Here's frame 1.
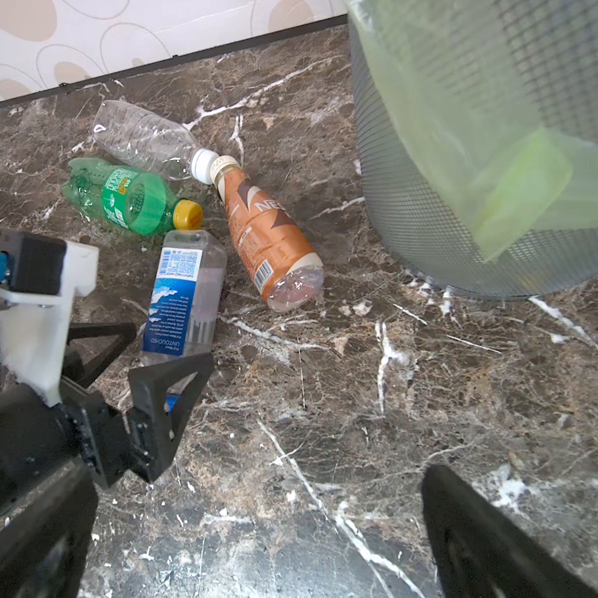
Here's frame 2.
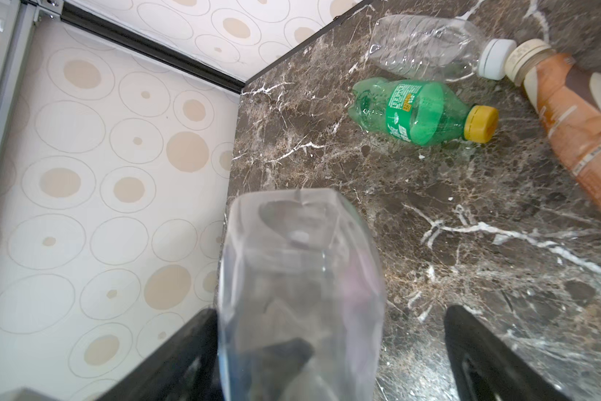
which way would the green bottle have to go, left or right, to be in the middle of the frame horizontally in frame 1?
Right

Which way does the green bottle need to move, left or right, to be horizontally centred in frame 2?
Left

